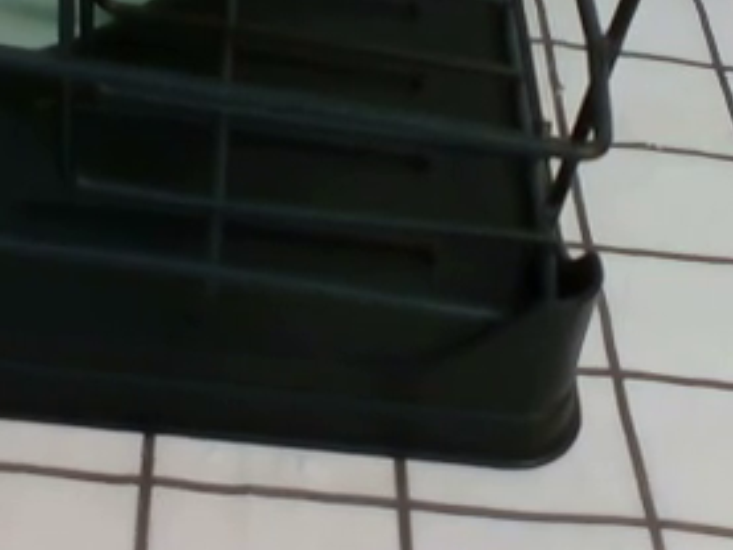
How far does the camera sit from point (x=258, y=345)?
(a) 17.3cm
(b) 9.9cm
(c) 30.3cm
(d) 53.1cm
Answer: (c)
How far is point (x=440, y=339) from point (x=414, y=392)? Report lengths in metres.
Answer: 0.011m
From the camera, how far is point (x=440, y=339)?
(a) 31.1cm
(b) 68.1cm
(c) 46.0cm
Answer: (a)
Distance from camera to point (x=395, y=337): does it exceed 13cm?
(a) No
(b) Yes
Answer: (b)
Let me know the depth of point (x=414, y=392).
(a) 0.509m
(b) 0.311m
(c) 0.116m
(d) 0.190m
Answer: (b)
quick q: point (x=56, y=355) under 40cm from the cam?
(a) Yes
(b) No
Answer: (a)
